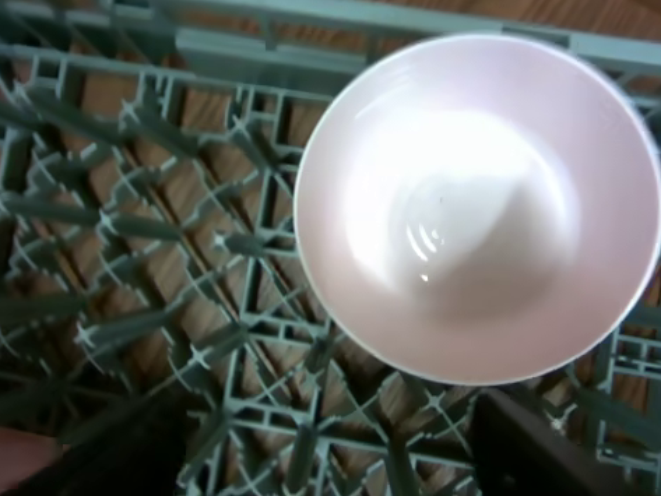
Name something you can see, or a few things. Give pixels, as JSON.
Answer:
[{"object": "pinkish-white plate", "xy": [478, 207]}, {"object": "grey dishwasher rack", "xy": [95, 207]}]

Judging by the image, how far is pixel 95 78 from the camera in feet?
0.992

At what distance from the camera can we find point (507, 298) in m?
0.190

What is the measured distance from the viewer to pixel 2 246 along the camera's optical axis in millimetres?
292

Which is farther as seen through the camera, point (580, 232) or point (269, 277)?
point (269, 277)

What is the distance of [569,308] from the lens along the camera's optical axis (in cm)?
17.3

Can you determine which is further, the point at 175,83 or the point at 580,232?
the point at 175,83

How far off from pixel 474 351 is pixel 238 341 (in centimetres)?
13.9

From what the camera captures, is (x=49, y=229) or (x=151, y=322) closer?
(x=151, y=322)

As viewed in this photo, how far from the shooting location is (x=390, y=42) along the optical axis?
0.239m

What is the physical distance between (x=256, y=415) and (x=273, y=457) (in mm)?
27

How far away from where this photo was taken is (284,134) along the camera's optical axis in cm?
29.8

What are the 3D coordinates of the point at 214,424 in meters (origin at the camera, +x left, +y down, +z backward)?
(0.071, 0.108, -0.278)

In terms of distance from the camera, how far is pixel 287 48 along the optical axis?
0.247 meters

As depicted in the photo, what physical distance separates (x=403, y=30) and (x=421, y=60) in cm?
5.2

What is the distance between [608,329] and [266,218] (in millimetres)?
200

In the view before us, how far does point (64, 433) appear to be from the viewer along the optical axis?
28.1 centimetres

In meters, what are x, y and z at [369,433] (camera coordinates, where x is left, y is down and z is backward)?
(-0.024, 0.115, -0.282)
